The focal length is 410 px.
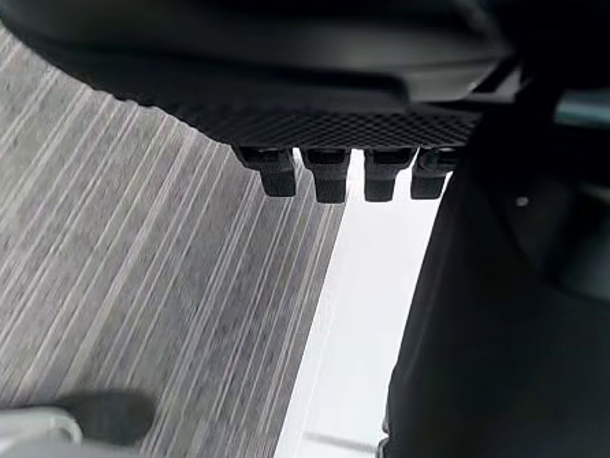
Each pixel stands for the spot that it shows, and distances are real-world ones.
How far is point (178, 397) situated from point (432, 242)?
0.563 metres

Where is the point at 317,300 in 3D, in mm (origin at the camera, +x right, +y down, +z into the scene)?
(22, 113, 649)

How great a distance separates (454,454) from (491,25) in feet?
0.186

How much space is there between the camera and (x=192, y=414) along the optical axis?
54.5 centimetres

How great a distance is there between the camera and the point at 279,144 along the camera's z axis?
9.1 cm

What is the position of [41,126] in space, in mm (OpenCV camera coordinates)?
(-352, -138, 606)

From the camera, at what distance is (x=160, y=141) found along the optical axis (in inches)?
25.64

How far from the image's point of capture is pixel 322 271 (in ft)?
2.183

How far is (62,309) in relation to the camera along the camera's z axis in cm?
54.2

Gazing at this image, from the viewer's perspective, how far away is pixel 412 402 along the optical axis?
0.062m

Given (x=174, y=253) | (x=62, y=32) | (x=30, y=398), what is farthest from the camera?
(x=174, y=253)

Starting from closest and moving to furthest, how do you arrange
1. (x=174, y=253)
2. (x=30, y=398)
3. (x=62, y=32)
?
(x=62, y=32) < (x=30, y=398) < (x=174, y=253)

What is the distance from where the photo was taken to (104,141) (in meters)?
0.624

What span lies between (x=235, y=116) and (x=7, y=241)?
59.4 centimetres

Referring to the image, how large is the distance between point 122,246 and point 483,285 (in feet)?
1.954

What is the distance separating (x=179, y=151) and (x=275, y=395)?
39.2 centimetres

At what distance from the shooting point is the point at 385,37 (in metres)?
0.047

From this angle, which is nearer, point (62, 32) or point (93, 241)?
point (62, 32)

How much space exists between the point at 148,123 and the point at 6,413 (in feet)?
1.356

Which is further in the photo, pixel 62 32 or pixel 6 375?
pixel 6 375

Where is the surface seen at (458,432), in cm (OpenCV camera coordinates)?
(2.2, 2.9, 5.5)

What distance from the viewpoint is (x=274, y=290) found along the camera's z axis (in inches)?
24.86

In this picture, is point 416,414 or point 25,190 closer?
point 416,414
